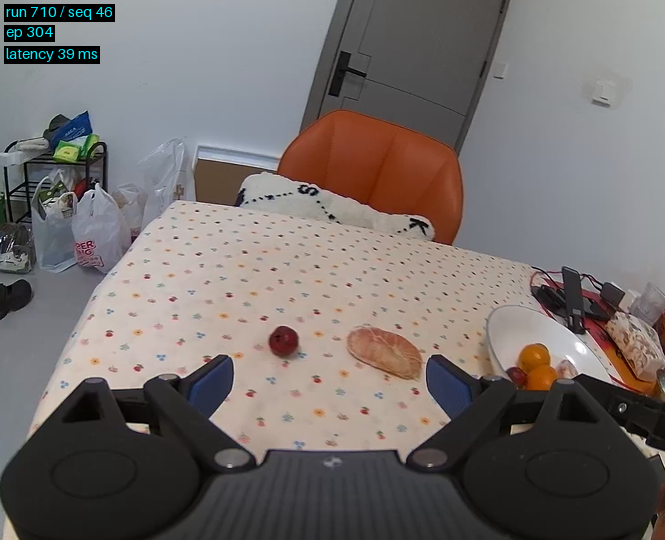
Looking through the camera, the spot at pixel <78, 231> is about 109.5 cm away.
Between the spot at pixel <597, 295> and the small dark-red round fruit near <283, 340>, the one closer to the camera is the small dark-red round fruit near <283, 340>.
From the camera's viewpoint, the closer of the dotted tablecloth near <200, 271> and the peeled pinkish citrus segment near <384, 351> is the peeled pinkish citrus segment.
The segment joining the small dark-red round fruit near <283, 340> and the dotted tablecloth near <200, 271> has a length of 13.7 cm.
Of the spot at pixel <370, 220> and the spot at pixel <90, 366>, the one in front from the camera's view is the spot at pixel <90, 366>.
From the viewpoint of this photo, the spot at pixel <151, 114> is 137.9 cm away.
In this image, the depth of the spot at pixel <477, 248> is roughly 153.8 cm.
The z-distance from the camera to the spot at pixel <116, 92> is 126.3 cm.
